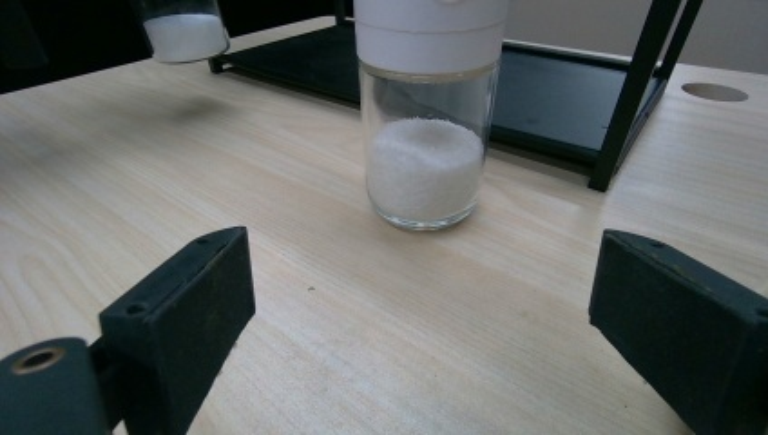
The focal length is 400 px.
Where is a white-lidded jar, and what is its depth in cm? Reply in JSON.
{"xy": [428, 40], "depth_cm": 13.8}
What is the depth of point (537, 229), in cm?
20.1
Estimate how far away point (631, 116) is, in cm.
19.8
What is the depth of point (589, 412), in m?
0.13
